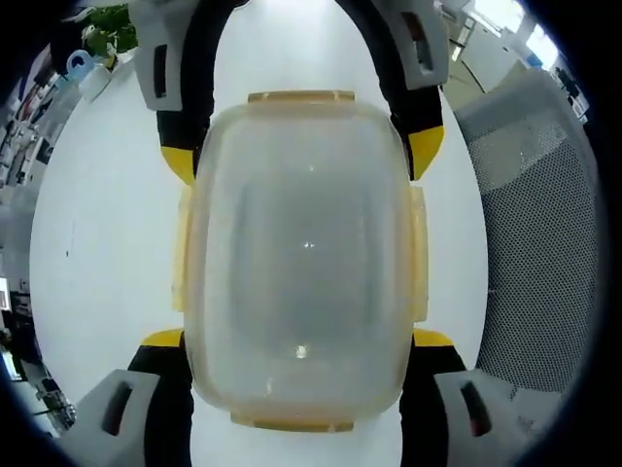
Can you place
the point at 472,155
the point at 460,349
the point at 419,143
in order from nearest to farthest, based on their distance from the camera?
1. the point at 419,143
2. the point at 460,349
3. the point at 472,155

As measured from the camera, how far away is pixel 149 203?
0.565 feet

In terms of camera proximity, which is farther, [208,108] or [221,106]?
[221,106]

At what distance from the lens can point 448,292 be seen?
14.8cm

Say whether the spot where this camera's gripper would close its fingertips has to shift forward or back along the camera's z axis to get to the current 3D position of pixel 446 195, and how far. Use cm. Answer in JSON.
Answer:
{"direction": "forward", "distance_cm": 4.0}

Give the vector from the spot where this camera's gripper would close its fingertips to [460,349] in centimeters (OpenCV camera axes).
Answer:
(15.5, 6.2, 1.3)

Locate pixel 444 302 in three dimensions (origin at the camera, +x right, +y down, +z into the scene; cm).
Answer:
(12.4, 5.9, 14.7)

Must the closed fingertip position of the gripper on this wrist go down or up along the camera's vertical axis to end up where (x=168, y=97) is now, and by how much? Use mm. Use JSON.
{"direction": "up", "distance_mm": 110}

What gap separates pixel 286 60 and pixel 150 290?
320 millimetres

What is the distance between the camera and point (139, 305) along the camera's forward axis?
0.154 meters

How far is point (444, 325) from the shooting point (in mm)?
143

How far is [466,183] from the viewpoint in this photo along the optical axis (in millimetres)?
166

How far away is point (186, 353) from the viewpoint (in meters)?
0.070

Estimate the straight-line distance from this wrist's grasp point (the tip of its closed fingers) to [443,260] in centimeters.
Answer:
13.2

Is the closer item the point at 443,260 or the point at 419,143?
the point at 419,143

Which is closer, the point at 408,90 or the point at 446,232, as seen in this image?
the point at 408,90

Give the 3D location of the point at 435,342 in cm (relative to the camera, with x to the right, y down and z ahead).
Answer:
(6.3, 5.2, 7.5)

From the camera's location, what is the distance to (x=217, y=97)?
19.3 centimetres

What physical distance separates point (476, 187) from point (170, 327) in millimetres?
348

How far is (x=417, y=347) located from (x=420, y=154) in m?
0.097

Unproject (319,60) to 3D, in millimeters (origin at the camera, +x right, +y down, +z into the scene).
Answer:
(17, -232, 200)

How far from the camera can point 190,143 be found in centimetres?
8.5

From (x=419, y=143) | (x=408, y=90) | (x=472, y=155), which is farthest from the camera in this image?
(x=472, y=155)

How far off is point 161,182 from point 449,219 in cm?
29.3

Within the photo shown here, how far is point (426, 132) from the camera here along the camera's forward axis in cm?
7.8

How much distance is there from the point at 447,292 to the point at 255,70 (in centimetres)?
33.4
